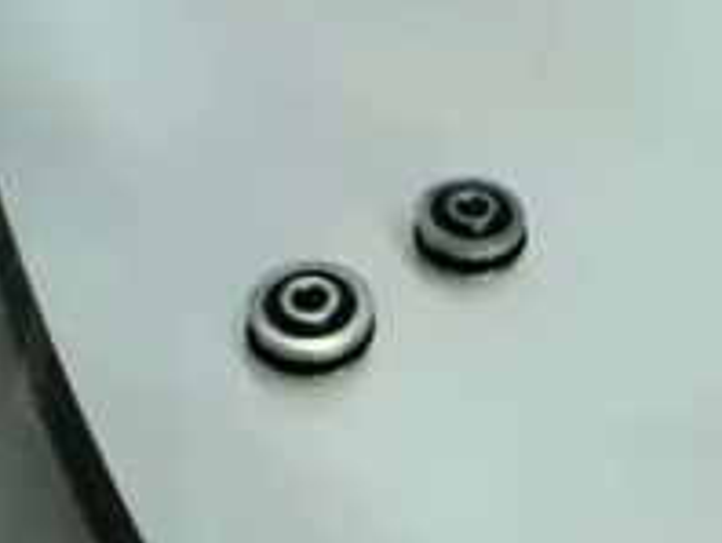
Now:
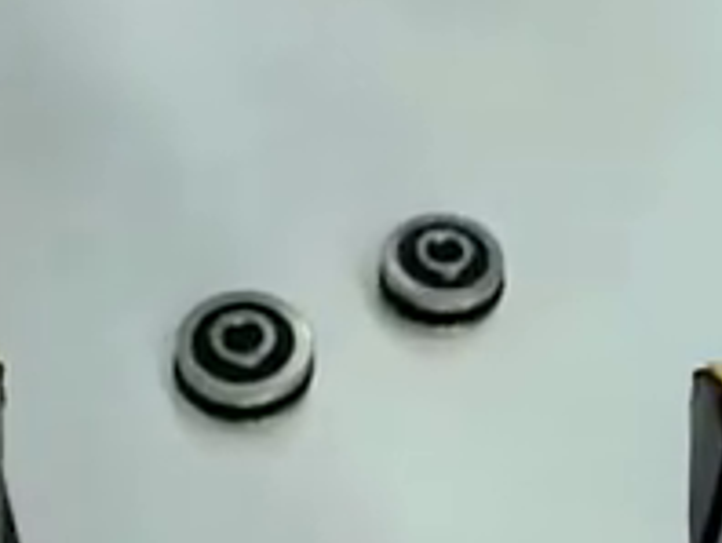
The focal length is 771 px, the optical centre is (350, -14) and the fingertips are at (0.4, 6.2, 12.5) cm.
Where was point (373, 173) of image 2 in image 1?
[389, 148]
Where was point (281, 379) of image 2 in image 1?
[347, 335]
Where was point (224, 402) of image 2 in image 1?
[298, 359]
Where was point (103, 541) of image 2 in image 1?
[208, 499]
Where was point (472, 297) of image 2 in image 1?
[500, 245]
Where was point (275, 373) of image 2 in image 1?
[341, 330]
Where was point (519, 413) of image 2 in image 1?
[561, 344]
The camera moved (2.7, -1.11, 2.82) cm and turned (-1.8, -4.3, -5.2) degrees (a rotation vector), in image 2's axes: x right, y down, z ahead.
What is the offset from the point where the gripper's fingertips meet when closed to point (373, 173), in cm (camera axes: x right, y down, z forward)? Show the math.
In image 1: (389, 148)
Lens distortion: small
Without the rotation = (389, 148) rotated by (1.8, 4.3, 5.2) degrees = (433, 129)
Shift in x = 433 - 373 = 60 px
Pixels from centre = 433 - 350 = 83 px
Depth = (focal length * move right - pixels from centre * move ahead) / shift = (771 * 2.7 - 83 * 2.82) / 60 = (2081.7 - 234.06) / 60 = 1847.64 / 60 = 30.8 cm
Right of the camera ≈ 1.0 cm
Down from the camera ≈ 7.6 cm
From the fingertips = (right, down, depth) - fingertips = (1.0, 7.6, 30.8) - (0.4, 6.2, 12.5) = (0.6, 1.4, 18.3) cm
Would closing now pinch that exact spot? no
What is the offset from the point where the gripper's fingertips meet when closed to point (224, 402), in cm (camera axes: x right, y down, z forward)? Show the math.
In image 1: (298, 359)
Lens distortion: too large to triangulate
Estimated depth ≈ 19.5 cm
Right of the camera ≈ -3.6 cm
Down from the camera ≈ 11.9 cm
From the fingertips = (right, down, depth) - fingertips = (-3.6, 11.9, 19.5) - (0.4, 6.2, 12.5) = (-4.0, 5.7, 7.0) cm
Would closing now pinch that exact spot? no
